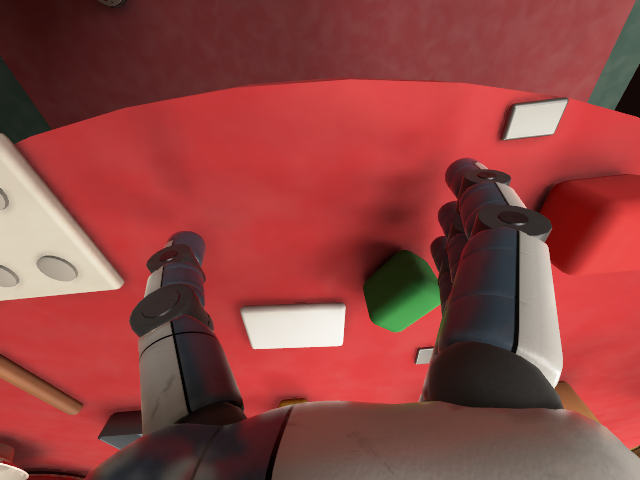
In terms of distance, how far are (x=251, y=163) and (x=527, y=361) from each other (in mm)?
136

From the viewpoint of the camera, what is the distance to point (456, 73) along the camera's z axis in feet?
2.432

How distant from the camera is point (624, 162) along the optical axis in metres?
0.141

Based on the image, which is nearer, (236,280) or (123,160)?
(123,160)

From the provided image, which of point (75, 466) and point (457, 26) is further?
point (457, 26)

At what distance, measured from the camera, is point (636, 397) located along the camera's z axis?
348mm

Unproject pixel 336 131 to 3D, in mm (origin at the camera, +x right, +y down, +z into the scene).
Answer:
(9, -58, 127)

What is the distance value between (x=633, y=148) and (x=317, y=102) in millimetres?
183

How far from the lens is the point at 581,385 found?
319mm

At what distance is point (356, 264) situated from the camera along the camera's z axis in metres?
0.182

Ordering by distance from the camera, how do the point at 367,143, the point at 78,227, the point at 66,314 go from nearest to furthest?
1. the point at 367,143
2. the point at 78,227
3. the point at 66,314

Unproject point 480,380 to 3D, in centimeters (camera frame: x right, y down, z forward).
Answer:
(2.4, 2.1, 3.6)

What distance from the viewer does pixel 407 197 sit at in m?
0.150

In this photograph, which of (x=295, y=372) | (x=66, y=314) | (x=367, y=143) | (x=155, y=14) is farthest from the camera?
(x=155, y=14)

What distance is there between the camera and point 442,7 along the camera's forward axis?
653 mm

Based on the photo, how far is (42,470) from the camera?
472mm

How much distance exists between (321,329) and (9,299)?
240mm

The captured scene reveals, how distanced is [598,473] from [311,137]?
13.4 centimetres

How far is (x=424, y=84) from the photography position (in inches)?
4.55

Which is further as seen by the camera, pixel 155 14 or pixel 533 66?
pixel 533 66

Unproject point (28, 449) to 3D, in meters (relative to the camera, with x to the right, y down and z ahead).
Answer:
(-0.489, 0.351, 0.399)

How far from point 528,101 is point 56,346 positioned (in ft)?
1.368

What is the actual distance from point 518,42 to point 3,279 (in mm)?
1142
